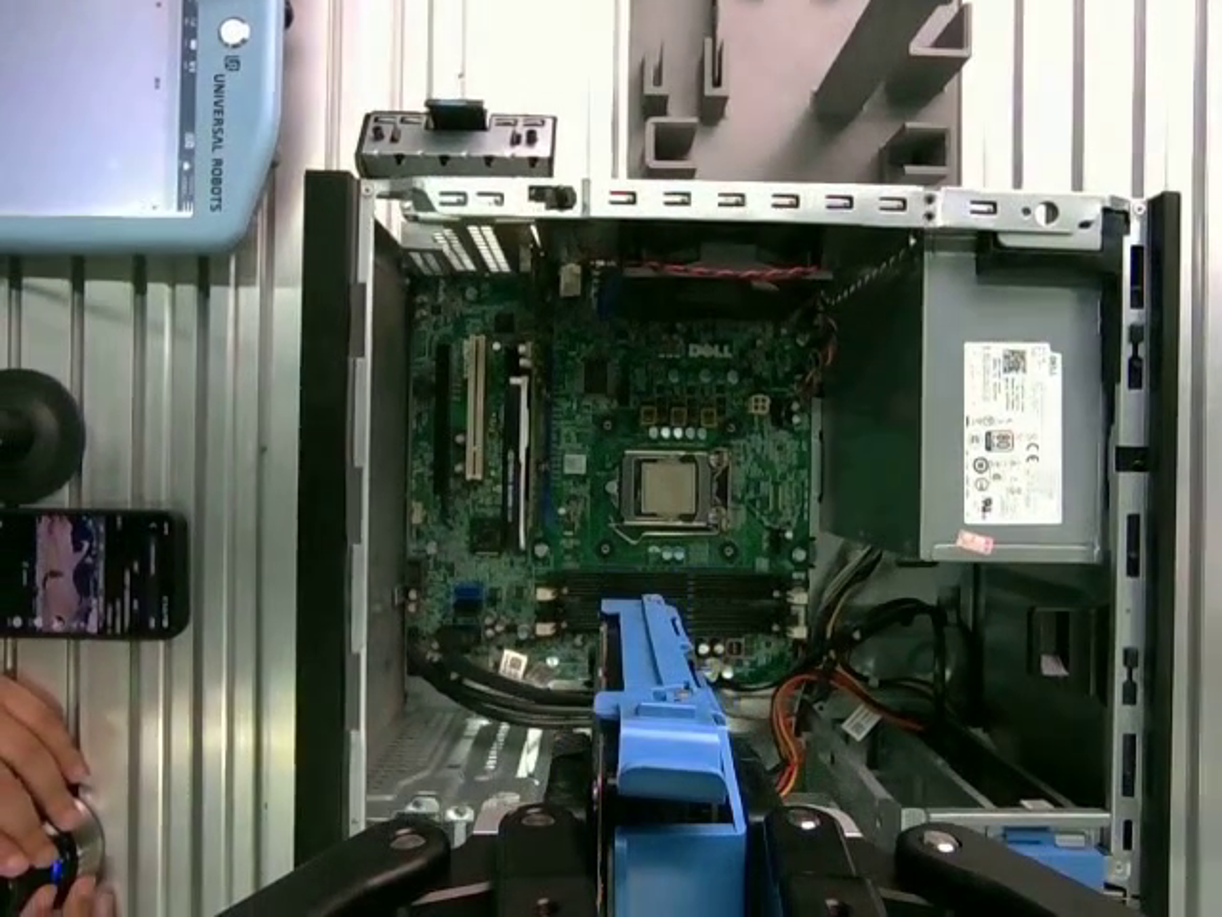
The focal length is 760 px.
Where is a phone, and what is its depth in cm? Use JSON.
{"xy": [86, 574], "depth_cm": 45.8}
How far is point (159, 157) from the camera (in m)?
0.436
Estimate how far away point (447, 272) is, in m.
0.443
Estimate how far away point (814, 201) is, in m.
0.304
